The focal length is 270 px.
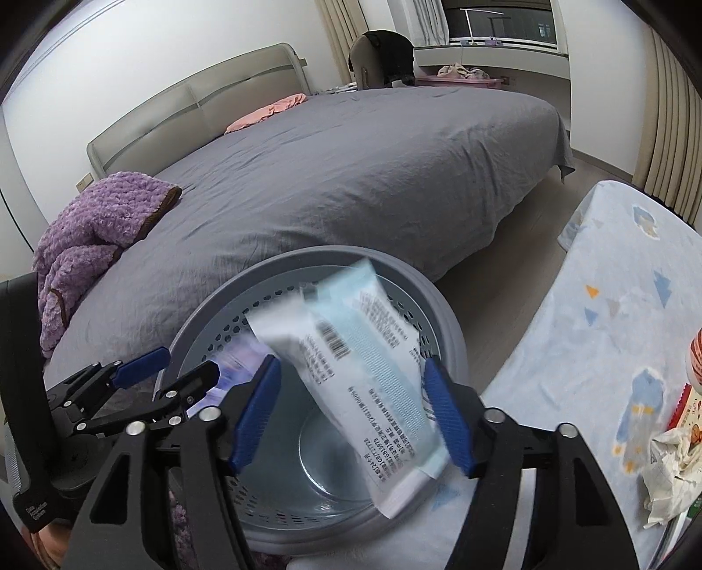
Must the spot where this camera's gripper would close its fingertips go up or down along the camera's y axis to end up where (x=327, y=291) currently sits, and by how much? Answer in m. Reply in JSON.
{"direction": "up", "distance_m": 0.040}

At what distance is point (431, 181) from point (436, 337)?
0.33 m

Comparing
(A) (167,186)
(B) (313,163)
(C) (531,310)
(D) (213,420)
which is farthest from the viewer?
(C) (531,310)

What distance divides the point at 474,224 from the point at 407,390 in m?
0.52

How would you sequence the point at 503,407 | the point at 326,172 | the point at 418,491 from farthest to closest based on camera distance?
the point at 326,172 > the point at 503,407 > the point at 418,491

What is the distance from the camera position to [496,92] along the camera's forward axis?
68.3 centimetres

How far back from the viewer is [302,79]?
1730 millimetres

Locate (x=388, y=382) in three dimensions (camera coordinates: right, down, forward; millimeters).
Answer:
(15, 34, 108)

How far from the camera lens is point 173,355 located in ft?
0.71

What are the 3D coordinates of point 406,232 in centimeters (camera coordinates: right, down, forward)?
(8.6, -10.8, 41.9)

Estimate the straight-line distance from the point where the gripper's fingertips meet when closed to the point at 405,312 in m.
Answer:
0.12

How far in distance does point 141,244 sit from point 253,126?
4.435ft

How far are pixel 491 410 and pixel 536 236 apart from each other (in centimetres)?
109.6

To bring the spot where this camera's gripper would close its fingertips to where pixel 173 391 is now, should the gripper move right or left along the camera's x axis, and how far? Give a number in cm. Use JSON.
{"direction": "left", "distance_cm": 9.6}

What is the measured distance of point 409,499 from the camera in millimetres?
101

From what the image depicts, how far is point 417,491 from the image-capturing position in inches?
4.09

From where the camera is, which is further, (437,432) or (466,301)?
(466,301)

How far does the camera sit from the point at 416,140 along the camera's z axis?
411mm

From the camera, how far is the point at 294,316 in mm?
120

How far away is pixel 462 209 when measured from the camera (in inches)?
18.87

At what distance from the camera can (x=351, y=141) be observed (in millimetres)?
462

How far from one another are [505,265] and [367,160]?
2.206 ft

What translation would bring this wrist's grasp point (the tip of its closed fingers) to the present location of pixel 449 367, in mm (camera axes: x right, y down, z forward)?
(56, 3, 18)

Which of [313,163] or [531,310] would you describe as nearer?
[313,163]

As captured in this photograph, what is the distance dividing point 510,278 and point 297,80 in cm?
224.9

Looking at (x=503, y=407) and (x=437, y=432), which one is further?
(x=503, y=407)

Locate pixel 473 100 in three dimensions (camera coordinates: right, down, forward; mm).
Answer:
(372, -615, 603)
